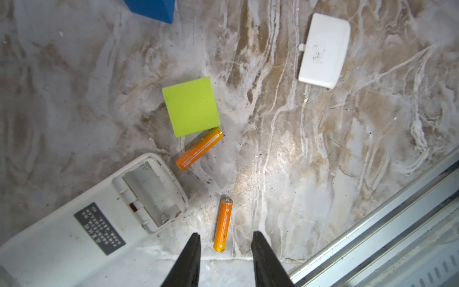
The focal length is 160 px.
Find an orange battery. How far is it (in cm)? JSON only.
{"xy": [212, 138], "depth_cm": 12.5}
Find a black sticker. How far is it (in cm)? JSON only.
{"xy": [90, 216], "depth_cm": 11.5}
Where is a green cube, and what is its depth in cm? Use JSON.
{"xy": [188, 98], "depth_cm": 10.0}
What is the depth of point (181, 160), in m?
0.125
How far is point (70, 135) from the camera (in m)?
0.123
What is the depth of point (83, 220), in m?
0.115
